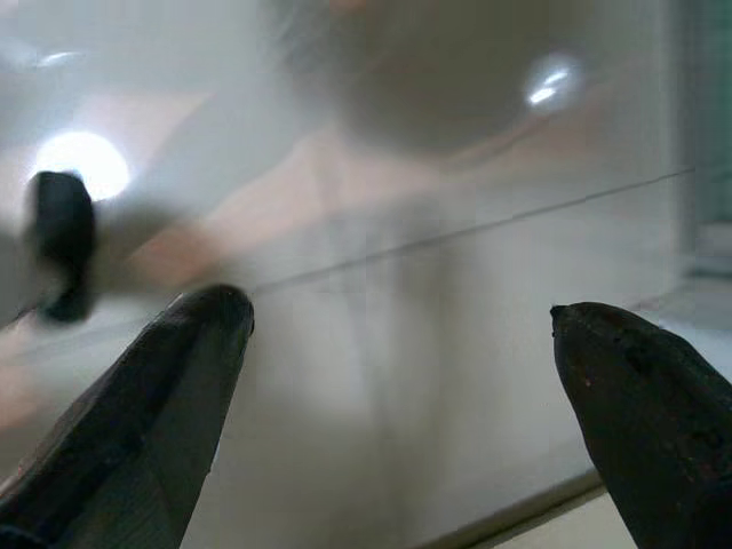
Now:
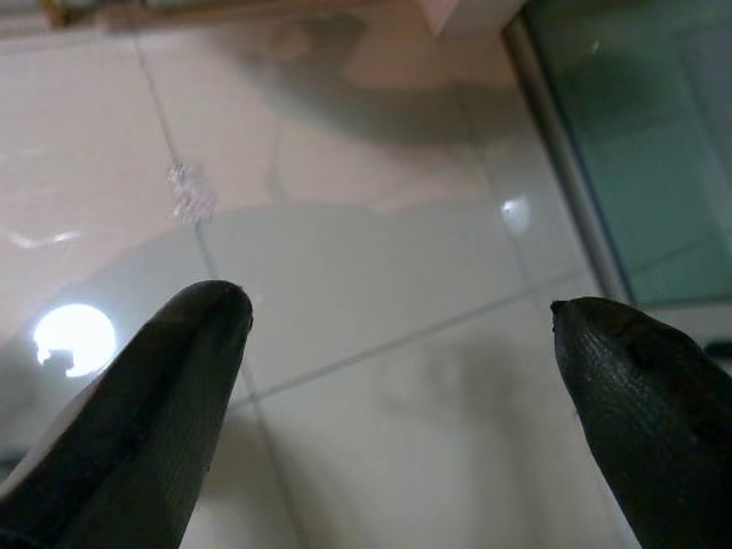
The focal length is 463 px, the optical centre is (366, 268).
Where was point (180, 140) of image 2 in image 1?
out of view
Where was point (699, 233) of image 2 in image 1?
out of view
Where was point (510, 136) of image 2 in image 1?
out of view
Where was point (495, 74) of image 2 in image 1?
out of view
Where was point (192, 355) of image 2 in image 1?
on the gripper
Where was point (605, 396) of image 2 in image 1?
on the gripper
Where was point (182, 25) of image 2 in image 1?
out of view
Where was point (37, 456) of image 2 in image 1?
on the gripper
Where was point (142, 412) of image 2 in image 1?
on the gripper
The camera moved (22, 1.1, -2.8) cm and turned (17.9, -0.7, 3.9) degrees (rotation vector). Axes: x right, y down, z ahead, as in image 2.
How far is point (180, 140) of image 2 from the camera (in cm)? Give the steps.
Same point in image 1: out of view, so can't triangulate
Estimated depth ≈ 74.3 cm
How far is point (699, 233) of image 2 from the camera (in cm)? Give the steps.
Same point in image 1: out of view, so can't triangulate
Estimated depth ≈ 82.1 cm
